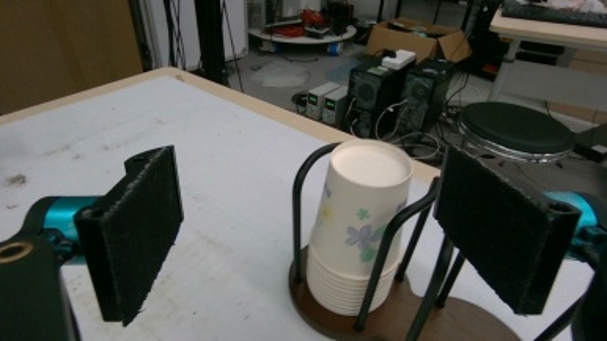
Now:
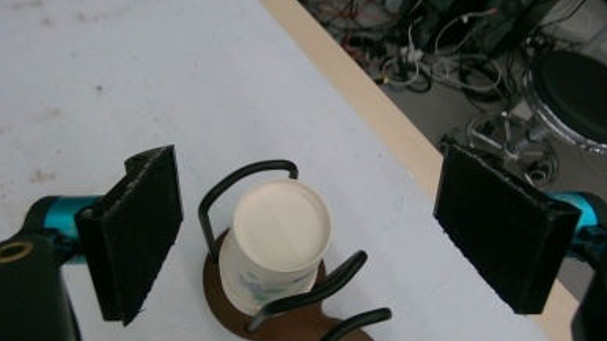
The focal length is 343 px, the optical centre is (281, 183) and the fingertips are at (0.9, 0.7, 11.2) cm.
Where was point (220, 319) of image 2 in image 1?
[326, 331]
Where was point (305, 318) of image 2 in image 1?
[401, 301]
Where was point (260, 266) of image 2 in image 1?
[369, 187]
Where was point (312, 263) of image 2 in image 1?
[406, 179]
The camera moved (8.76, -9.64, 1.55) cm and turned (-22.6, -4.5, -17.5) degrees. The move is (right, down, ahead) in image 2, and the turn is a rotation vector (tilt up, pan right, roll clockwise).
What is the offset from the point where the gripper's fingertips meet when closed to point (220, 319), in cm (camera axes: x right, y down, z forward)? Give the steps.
Match in image 1: (326, 331)
Lens distortion: small
Corrected for the turn = (326, 331) rotated by (22.6, 4.5, 17.5) degrees = (325, 200)
Disparity in y = 200 - 319 = -119 px
Pixels from centre = 200 - 183 = 17 px
Depth = (focal length * move down - pixels from centre * move ahead) / disparity = (343 * (-9.64) - 17 * 1.55) / (-119) = (-3306.52 - 26.35) / (-119) = -3332.87 / (-119) = 28.0 cm
Right of the camera: about -5.0 cm
Down from the camera: about 11.3 cm
Offset = (right, down, depth) - fingertips = (-5.0, 11.3, 28.0) - (0.9, 0.7, 11.2) = (-5.9, 10.6, 16.8) cm
Between the fingers? no
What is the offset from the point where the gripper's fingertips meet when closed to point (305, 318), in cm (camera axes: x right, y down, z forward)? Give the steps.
Match in image 1: (401, 301)
Lens distortion: small
Corrected for the turn = (401, 301) rotated by (22.6, 4.5, 17.5) degrees = (402, 197)
Disparity in y = 197 - 318 = -121 px
Pixels from centre = 197 - 183 = 14 px
Depth = (focal length * move down - pixels from centre * move ahead) / disparity = (343 * (-9.64) - 14 * 1.55) / (-121) = (-3306.52 - 21.7) / (-121) = -3328.22 / (-121) = 27.5 cm
Right of the camera = (x - centre x) * depth / focal length = (305 - 281) * 27.5 / 343 = 1.9 cm
Down from the camera = (y - centre y) * depth / focal length = (318 - 183) * 27.5 / 343 = 10.8 cm
Offset = (right, down, depth) - fingertips = (1.9, 10.8, 27.5) - (0.9, 0.7, 11.2) = (1.0, 10.1, 16.3) cm
Between the fingers? no
